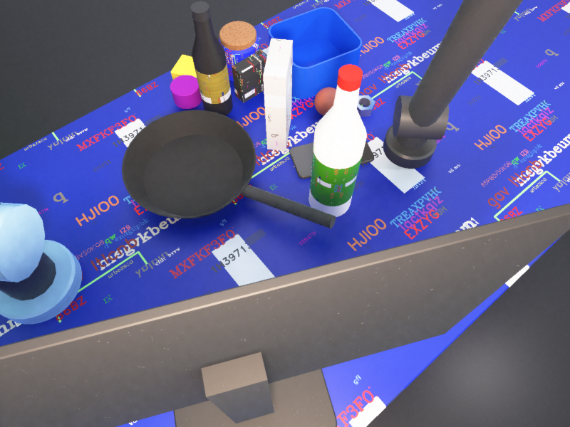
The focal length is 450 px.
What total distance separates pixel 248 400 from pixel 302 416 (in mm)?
193

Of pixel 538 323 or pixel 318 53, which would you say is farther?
pixel 538 323

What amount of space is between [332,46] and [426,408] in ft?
3.329

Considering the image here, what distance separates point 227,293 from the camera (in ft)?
0.911

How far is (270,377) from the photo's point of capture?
537 millimetres

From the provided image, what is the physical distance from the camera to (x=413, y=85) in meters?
0.955

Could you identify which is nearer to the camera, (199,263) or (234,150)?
(199,263)

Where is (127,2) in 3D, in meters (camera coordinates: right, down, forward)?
(-0.769, -1.030, 2.175)

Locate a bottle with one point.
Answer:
[210, 62]

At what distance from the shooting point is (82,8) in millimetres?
2152

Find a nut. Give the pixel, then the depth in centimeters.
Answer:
(366, 102), 92.0 centimeters

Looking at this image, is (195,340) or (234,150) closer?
(195,340)

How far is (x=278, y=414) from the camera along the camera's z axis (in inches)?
24.69

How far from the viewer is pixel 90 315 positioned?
0.708m

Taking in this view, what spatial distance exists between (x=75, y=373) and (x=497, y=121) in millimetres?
880

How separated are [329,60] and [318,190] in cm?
30.1

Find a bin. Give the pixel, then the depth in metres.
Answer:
(317,46), 1.012 metres

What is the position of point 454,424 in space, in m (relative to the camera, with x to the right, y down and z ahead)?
(0.476, 0.592, 1.250)

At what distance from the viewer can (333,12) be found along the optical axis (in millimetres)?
952

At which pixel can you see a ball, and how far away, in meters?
[325,99], 0.868 meters

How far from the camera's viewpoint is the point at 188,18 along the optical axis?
2117 millimetres
